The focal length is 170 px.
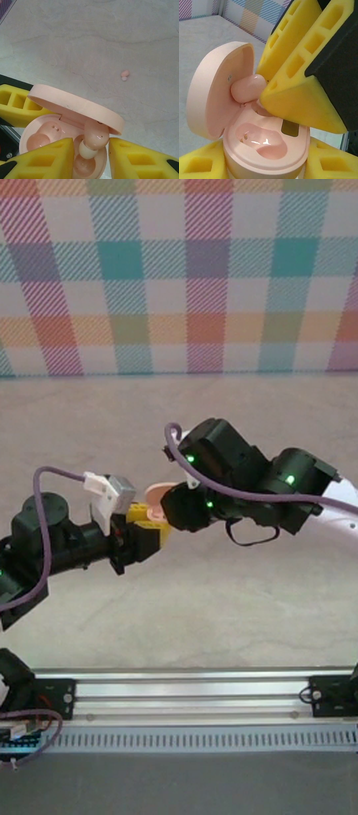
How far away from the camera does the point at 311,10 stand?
0.09 m

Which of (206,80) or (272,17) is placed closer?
(206,80)

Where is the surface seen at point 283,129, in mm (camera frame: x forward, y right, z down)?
(83, 7, 19)

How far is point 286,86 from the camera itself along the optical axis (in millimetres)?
69

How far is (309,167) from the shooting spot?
0.07m

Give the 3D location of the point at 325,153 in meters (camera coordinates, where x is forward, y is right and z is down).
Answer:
(0.077, 0.026, 0.029)

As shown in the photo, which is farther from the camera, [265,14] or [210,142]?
[265,14]

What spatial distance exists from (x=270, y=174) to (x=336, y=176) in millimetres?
24

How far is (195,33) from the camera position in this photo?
0.62 m

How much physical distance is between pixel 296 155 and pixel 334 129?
2.0cm

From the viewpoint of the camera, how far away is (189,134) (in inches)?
13.49

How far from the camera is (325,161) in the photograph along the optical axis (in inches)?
2.85

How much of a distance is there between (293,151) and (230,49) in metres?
0.05

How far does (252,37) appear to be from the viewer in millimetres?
759

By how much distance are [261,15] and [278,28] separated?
72.9 centimetres

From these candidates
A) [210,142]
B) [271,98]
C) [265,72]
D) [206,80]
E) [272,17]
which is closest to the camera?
[206,80]

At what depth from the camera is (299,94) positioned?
67 millimetres

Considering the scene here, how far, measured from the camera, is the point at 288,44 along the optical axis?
0.330ft

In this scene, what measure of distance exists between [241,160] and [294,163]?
2.1 centimetres

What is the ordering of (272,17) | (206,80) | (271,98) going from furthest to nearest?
1. (272,17)
2. (271,98)
3. (206,80)

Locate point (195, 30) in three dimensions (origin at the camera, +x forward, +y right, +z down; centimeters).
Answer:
(63.8, -27.9, -22.8)

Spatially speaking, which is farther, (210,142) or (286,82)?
(210,142)
